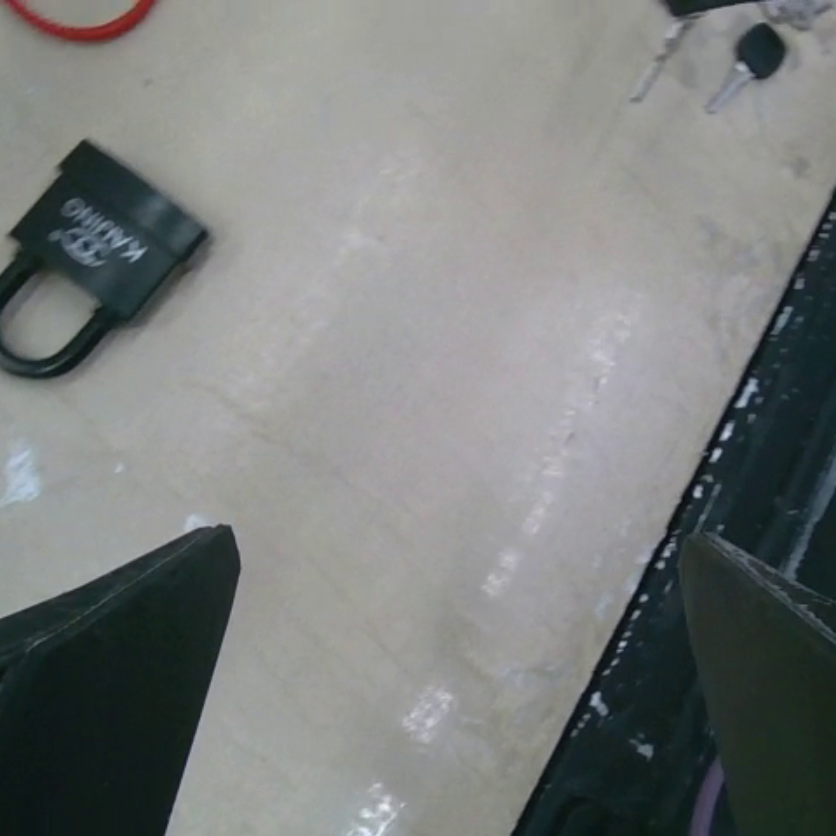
Does nudging the key at [758, 47] toward the left edge of the picture mean closing in on the black padlock sideways?
Answer:
yes
To approach the black padlock from its side facing toward the gripper, should you come in from the left or right, in the camera's view?
Answer:
right
Calling sorted(objects, key=lambda o: o.y) on pixel coordinates with y pointing down, which is first, the black padlock or the key at [758, 47]?
Answer:
the key
Panning which way, left or right, would bring the key at [758, 47] through the centre of the view before it exits?
Answer:
right
